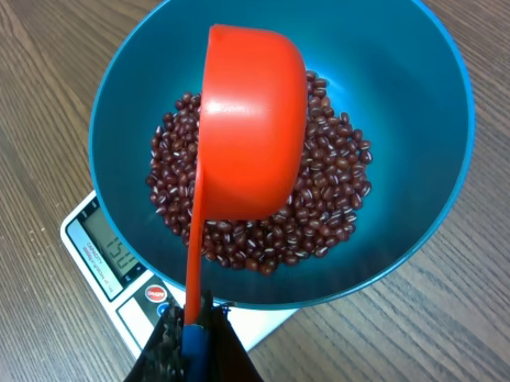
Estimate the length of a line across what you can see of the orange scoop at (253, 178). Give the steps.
True size: about 2.8 cm
Edge pixels: (197, 174), (293, 182)
Size in pixels = sqrt((293 - 197)^2 + (182 - 174)^2) = 96 px
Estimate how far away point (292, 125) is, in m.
0.095
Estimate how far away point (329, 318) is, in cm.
22.5
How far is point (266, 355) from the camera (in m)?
0.228
